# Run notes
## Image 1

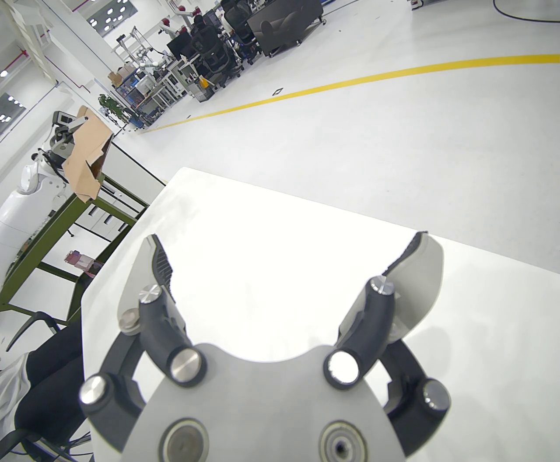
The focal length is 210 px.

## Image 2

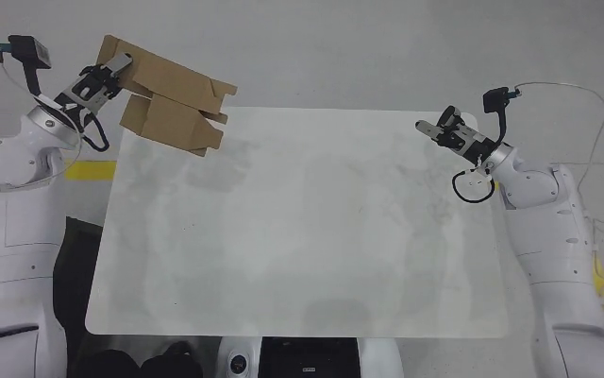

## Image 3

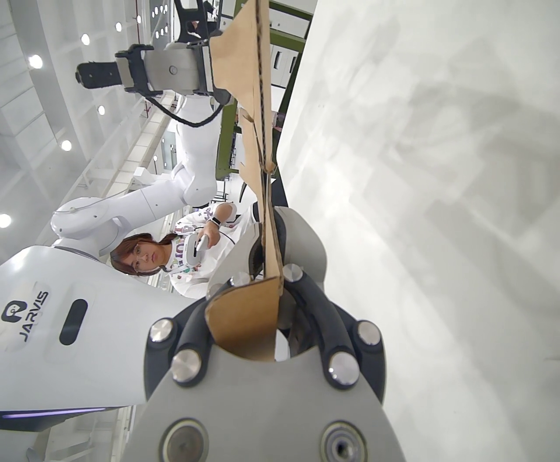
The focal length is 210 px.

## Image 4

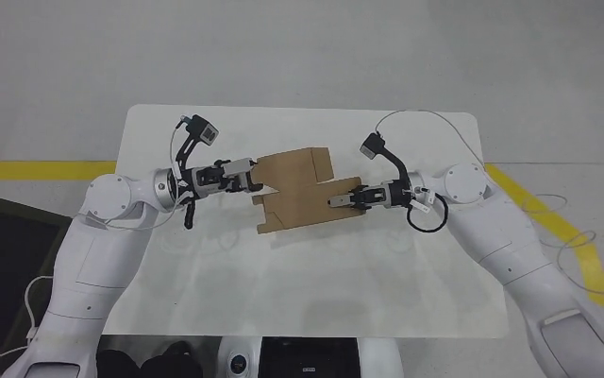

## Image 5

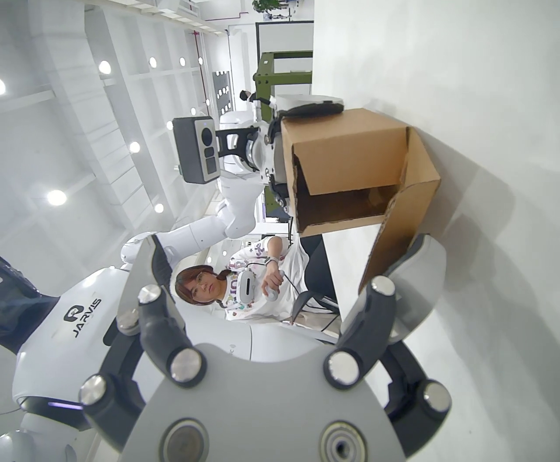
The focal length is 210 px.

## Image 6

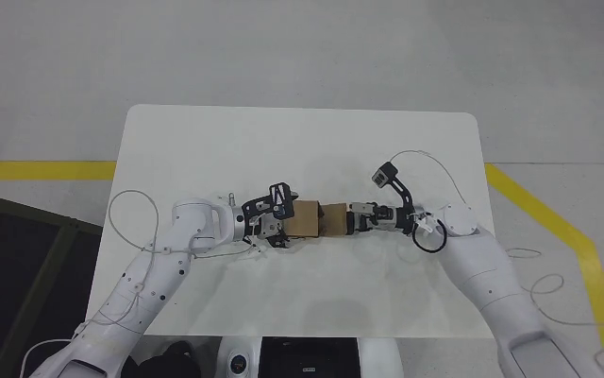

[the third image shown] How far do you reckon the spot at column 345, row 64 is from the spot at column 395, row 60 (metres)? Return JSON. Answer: {"answer_m": 0.12}
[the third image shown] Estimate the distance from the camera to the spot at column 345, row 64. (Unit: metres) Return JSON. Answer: {"answer_m": 0.32}
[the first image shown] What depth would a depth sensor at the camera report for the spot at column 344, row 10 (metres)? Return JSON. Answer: {"answer_m": 2.89}
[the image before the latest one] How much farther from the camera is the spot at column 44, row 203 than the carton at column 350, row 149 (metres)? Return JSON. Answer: {"answer_m": 3.28}
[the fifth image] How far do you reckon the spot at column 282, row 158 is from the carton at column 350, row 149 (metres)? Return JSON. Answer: {"answer_m": 0.11}
